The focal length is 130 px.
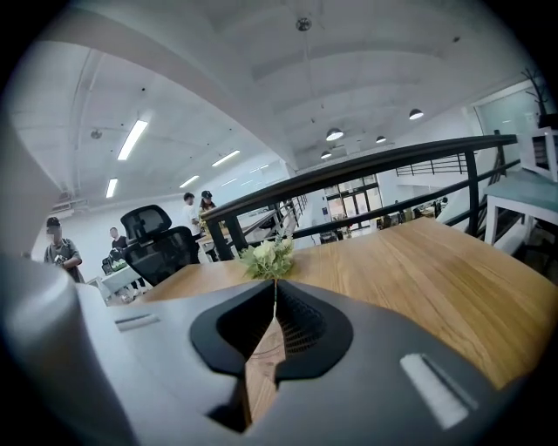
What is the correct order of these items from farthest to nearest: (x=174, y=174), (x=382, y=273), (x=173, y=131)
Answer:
(x=174, y=174)
(x=173, y=131)
(x=382, y=273)

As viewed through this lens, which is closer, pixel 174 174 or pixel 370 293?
pixel 370 293

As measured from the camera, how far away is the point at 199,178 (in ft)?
19.622

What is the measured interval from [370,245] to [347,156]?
677.2cm

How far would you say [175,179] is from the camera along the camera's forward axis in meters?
5.472

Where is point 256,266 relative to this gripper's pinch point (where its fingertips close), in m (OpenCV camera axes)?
(-0.064, 0.090, 0.281)

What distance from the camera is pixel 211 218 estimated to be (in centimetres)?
69.8

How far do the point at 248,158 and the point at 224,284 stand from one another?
5915 millimetres

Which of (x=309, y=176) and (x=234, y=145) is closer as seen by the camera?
(x=309, y=176)

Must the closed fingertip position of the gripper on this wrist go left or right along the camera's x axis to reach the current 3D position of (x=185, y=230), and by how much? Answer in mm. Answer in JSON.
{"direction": "left", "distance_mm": 598}

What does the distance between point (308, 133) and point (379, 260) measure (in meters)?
6.397

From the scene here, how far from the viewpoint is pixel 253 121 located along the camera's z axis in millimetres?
1747

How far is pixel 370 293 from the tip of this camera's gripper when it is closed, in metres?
0.225

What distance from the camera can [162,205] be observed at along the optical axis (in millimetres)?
4935

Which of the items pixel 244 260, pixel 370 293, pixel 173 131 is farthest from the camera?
pixel 173 131

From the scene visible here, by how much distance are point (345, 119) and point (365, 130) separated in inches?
44.93

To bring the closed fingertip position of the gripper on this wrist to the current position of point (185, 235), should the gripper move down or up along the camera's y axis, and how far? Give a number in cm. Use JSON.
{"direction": "down", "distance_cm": 5.0}

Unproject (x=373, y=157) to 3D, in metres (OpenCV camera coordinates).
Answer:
(0.381, -0.254, 0.441)

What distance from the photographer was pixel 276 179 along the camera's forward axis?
5.396 meters

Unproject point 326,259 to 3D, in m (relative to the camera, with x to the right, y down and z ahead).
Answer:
(0.142, 0.121, 0.381)

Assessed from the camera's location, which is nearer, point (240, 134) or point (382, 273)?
point (382, 273)

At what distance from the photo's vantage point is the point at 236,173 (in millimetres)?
5467

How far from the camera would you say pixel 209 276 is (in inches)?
19.49

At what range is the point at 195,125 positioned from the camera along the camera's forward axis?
294.4cm

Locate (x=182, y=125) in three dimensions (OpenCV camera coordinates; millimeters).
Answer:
(-2653, -2591, 2647)

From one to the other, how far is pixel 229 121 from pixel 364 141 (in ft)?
18.959

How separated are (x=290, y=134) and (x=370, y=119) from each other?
3668 mm
